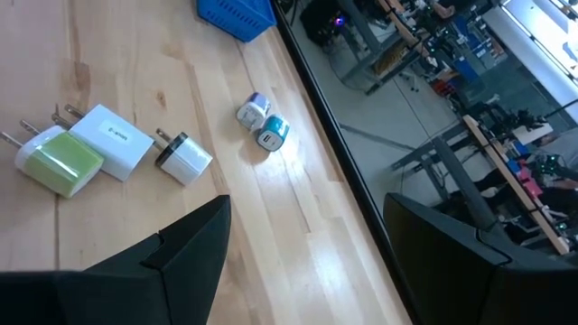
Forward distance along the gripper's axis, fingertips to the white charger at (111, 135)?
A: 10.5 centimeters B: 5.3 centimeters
A
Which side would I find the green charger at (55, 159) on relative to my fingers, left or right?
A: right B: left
B
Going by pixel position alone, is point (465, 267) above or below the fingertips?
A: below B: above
A
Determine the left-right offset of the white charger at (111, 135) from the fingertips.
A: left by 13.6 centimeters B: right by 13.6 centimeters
A
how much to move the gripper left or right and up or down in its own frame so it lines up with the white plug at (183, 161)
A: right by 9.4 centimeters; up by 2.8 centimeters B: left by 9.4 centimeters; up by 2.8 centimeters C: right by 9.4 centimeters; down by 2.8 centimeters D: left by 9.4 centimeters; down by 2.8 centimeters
D
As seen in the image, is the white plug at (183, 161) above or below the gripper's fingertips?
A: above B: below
A
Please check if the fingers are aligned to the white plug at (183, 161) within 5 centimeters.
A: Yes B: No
B
